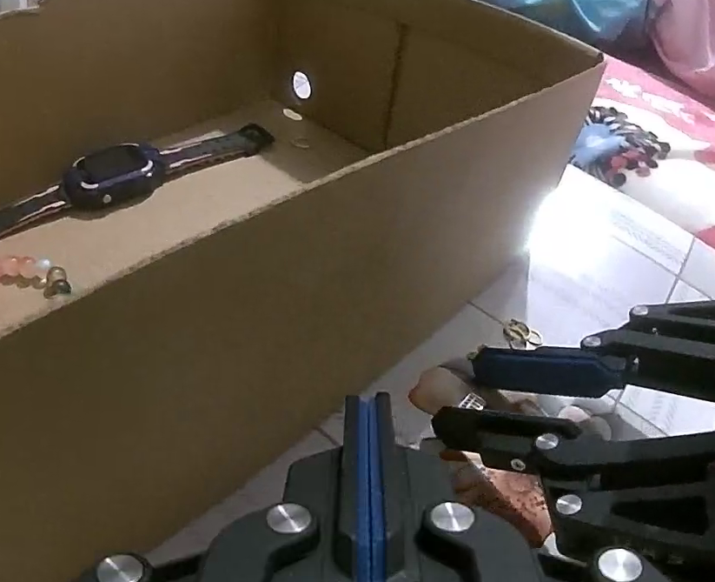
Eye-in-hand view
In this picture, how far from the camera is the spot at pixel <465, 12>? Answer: 0.24 metres
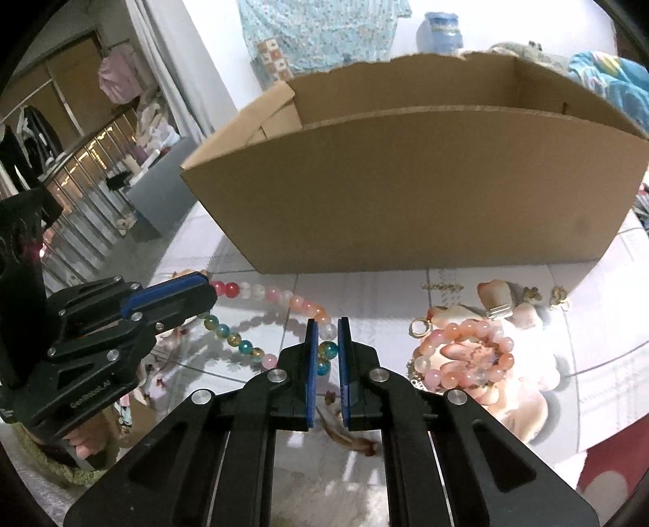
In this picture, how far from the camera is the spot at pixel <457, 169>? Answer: 0.10 metres
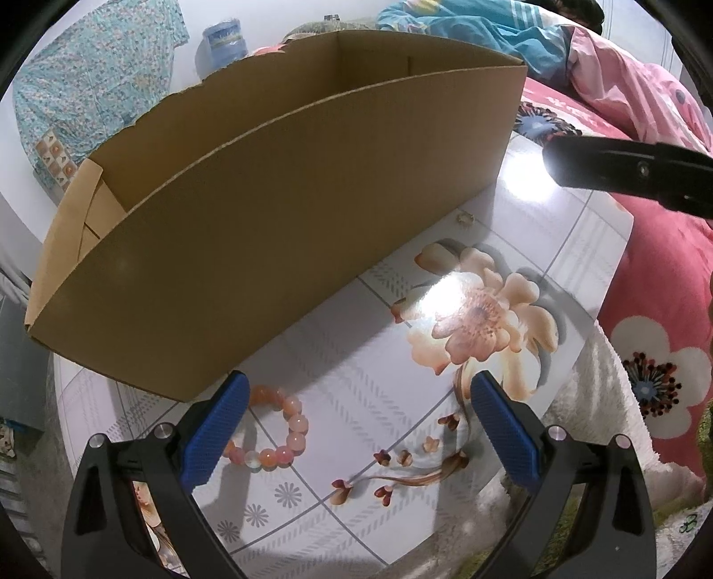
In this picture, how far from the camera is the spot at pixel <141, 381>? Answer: 0.10 metres
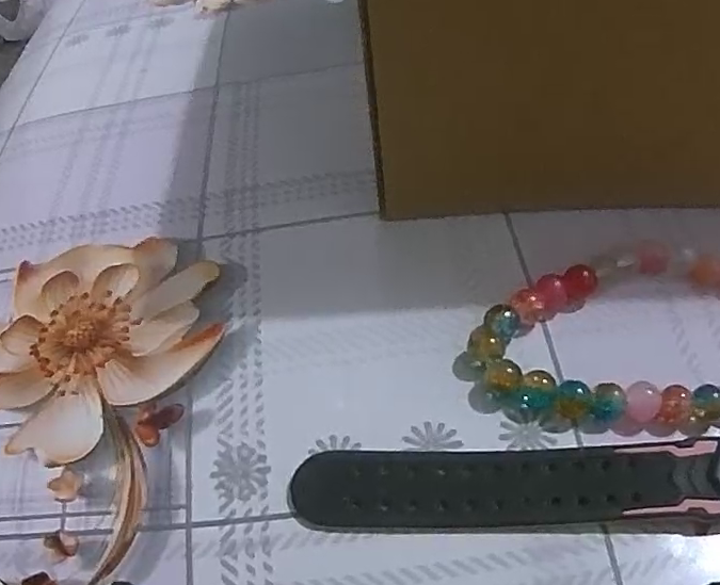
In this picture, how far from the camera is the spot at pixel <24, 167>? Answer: 0.25 metres
